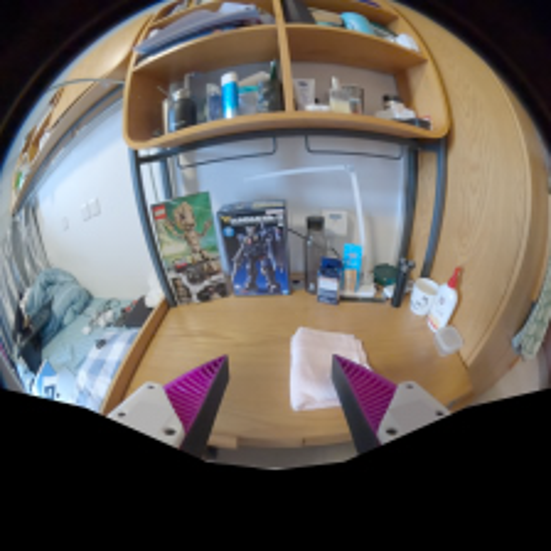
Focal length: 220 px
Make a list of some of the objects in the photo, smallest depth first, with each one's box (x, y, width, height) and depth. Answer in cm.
1. clear plastic container: [239, 86, 19, 30], 36.9 cm
2. wooden shelf: [140, 111, 300, 37], 38.3 cm
3. clear plastic container: [435, 325, 27, 32], 41.2 cm
4. white bottle: [428, 268, 32, 64], 46.0 cm
5. white folded cloth: [290, 327, 77, 84], 46.8 cm
6. white mug: [411, 278, 27, 37], 53.0 cm
7. blue robot model box: [219, 199, 71, 96], 61.2 cm
8. clear water bottle: [305, 216, 22, 79], 62.1 cm
9. white desk lamp: [246, 165, 128, 133], 68.8 cm

